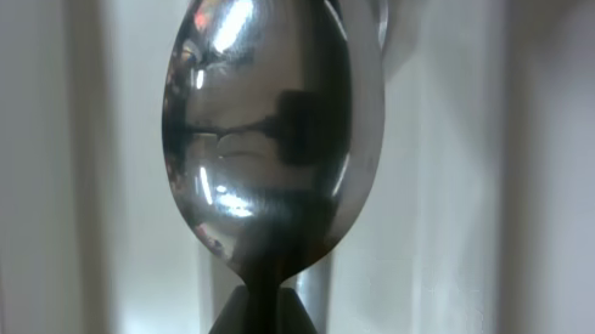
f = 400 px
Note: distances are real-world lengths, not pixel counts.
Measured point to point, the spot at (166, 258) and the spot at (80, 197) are 0.058 m apart.
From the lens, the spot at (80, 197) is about 0.206 m away.
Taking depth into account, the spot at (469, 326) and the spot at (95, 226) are 0.195 m apart.
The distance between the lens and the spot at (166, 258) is 0.204 m.
